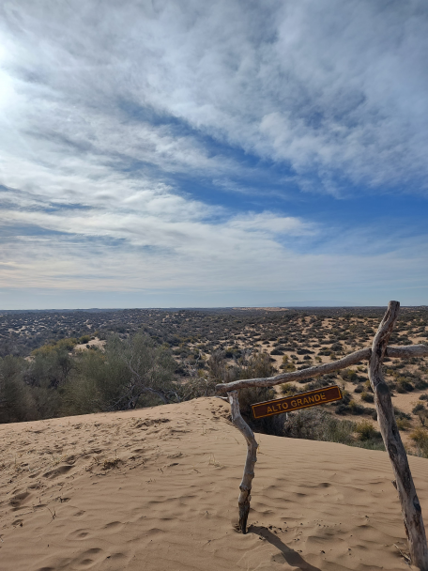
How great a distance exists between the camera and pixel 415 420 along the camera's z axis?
13578mm

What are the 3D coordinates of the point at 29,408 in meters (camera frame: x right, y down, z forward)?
(-7.93, 5.27, 14.12)

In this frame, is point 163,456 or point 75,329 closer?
point 163,456

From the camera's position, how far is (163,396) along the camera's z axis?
13.9 metres

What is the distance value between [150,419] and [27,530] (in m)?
5.48

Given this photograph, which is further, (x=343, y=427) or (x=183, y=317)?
(x=183, y=317)

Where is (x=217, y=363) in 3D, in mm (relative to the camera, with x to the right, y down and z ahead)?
(154, 3665, 15344)

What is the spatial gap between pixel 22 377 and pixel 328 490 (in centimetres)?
1688

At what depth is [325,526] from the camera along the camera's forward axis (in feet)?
12.8

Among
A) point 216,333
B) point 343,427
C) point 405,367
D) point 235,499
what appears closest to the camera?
point 235,499

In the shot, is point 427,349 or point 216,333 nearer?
point 427,349

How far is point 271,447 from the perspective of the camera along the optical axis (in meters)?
7.09

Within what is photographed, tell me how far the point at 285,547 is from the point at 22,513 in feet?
11.5

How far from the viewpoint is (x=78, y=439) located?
25.4 ft

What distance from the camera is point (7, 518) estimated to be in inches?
169

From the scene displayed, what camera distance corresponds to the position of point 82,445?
712 cm

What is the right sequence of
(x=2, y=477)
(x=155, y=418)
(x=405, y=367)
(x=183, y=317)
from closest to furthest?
1. (x=2, y=477)
2. (x=155, y=418)
3. (x=405, y=367)
4. (x=183, y=317)

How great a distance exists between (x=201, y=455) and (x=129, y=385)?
8813 millimetres

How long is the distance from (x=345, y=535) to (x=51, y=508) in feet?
12.5

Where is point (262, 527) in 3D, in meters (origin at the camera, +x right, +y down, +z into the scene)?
(0.57, 2.86, 3.89)

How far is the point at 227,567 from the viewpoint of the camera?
10.5ft

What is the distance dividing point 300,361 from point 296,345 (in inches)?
239

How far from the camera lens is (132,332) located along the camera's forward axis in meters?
35.9
